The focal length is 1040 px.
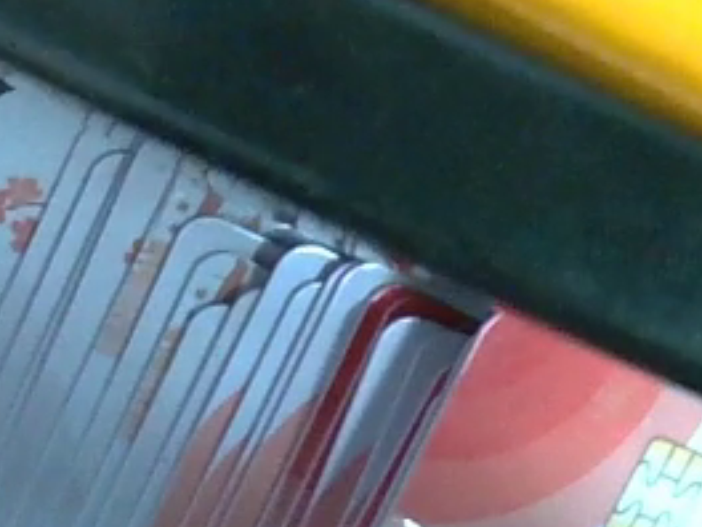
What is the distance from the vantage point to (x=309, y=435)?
0.327 ft

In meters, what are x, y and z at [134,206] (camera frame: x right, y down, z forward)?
(-0.020, -0.005, 0.099)

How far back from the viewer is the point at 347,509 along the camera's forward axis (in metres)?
0.100

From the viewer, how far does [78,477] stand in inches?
3.95

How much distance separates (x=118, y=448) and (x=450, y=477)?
0.032 metres

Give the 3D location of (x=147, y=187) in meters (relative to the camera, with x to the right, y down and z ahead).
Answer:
(-0.019, -0.007, 0.099)

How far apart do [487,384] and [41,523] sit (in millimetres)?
46

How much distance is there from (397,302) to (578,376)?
19mm

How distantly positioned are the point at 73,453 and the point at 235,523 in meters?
0.017

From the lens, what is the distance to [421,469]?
99mm

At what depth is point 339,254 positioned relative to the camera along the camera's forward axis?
0.098m

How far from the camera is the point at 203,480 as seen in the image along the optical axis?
0.329 feet

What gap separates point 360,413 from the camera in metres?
0.099

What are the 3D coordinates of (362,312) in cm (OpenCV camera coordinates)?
(0.1, 0.5, 9.9)

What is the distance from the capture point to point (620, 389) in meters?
0.099

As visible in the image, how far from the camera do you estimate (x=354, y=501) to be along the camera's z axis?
0.327 feet
